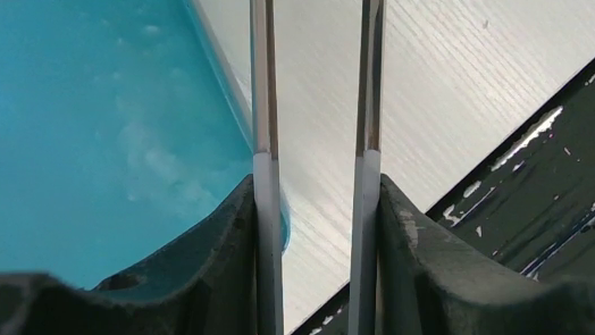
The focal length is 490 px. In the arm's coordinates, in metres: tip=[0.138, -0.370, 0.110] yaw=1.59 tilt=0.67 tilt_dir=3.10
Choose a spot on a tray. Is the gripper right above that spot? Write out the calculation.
Tray: at (41, 123)
Where the gripper would land: (311, 117)
Error right in the image ≈ -0.131 m
Error up in the image ≈ 0.002 m
Image right, in the arm's axes = (cos(yaw), sin(yaw)) = (cos(1.59), sin(1.59)) = (-0.019, 1.000)
Image up, in the arm's axes = (-sin(yaw), cos(yaw)) = (-1.000, -0.019)
Move = error right × image right + error up × image up = -0.131 × (-0.019, 1.000) + 0.002 × (-1.000, -0.019) = (0.000, -0.131) m
Target = tip + move = (0.138, -0.370) + (0.000, -0.131) = (0.138, -0.501) m
Distance to move = √(0.000² + (-0.131)²) = 0.131 m
Lined up (within 0.02 m)? 0.131 ≥ 0.02, so no
